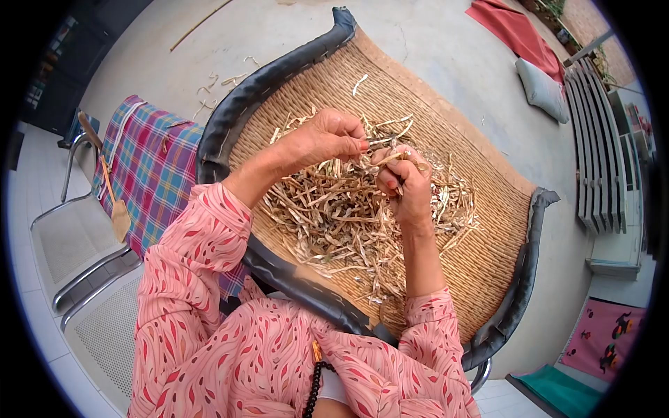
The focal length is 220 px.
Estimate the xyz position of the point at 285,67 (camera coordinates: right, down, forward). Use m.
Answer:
(-0.086, -0.243, 0.310)

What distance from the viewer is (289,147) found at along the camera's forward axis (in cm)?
21.5

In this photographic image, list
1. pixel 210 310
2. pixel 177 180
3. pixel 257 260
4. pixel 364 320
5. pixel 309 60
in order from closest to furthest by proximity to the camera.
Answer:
pixel 210 310
pixel 257 260
pixel 364 320
pixel 309 60
pixel 177 180

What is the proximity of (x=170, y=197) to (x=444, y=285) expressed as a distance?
0.690 meters

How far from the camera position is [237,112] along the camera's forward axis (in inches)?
11.13

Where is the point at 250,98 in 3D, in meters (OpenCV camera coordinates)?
(-0.134, -0.172, 0.290)

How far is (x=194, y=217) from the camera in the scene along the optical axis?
19.8 centimetres

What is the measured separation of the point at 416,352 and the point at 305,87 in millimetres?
502

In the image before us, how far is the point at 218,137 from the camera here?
10.61 inches

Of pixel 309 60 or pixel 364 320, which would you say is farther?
pixel 309 60

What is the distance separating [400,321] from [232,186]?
39.3 cm

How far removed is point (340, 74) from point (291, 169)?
314 mm

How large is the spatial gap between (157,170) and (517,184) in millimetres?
1041

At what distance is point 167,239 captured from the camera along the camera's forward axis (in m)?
0.186

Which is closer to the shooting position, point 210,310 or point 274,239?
point 210,310

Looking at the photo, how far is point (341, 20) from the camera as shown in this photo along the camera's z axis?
1.142 feet

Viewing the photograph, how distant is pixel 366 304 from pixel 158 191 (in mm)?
648

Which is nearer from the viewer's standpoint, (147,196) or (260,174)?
(260,174)

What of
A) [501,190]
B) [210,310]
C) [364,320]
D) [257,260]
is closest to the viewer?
[210,310]

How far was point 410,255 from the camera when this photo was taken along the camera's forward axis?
0.976ft

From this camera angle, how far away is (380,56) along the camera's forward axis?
1.406 feet

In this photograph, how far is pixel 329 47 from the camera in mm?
355

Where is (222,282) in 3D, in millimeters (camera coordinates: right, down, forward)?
(-305, 206, 500)
